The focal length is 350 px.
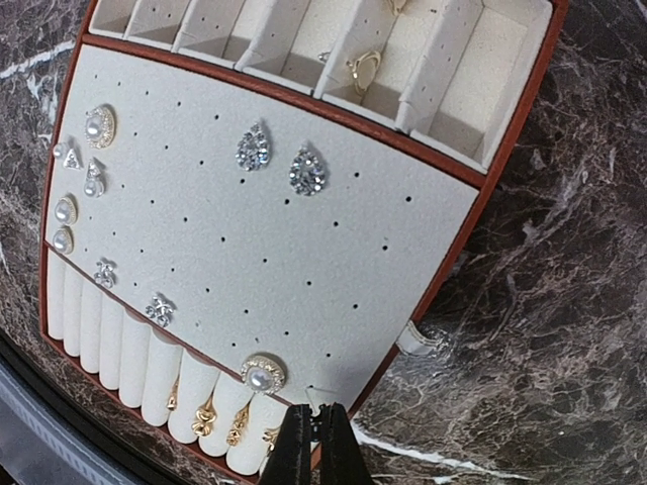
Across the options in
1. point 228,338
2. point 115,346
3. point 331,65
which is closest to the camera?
point 331,65

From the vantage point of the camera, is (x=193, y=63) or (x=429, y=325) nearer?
(x=193, y=63)

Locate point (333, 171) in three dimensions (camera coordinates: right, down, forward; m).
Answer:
(0.005, -0.018, 0.087)

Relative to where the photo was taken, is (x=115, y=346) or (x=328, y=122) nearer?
(x=328, y=122)

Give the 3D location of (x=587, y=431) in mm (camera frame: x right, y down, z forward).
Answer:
(127, 87, 109)

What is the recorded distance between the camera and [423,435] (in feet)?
0.42

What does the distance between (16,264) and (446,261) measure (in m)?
0.25

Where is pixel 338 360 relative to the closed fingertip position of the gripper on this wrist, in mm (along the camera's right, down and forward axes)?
(7, -17, 6)

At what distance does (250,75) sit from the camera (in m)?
0.09

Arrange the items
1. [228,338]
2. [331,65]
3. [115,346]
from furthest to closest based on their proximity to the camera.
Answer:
[115,346] → [228,338] → [331,65]

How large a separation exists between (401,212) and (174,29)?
0.10 m

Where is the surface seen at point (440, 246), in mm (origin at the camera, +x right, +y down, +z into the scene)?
(32, 1, 85)

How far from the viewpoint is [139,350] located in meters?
0.12

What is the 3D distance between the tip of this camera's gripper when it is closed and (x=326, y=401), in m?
0.01

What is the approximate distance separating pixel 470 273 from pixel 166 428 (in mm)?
146

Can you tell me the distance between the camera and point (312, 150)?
0.09 metres

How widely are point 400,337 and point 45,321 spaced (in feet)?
0.57

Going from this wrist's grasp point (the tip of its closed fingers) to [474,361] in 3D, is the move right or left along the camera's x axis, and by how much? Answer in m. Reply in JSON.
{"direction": "right", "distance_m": 0.060}

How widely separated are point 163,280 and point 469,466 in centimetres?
15.4

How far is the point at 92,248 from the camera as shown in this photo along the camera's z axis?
11.5 cm

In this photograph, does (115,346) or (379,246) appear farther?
(115,346)

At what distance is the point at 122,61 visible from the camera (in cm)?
9.4

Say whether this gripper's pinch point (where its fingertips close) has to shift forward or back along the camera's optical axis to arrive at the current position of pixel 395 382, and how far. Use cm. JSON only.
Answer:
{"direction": "forward", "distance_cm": 3.1}

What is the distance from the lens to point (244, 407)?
0.12 m

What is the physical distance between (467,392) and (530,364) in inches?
1.07

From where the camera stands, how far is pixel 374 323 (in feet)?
0.31

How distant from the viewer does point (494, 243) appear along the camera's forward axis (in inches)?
4.08
